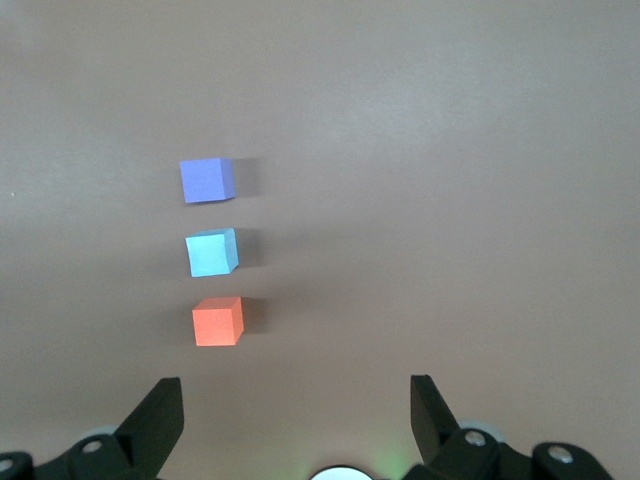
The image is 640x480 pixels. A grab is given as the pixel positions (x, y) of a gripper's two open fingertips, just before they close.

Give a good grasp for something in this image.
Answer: [[205, 150], [214, 208]]

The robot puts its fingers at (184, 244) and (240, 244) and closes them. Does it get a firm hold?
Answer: Yes

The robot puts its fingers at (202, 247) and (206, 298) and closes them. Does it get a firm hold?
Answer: No

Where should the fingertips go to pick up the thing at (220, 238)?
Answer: [[213, 278], [216, 224]]

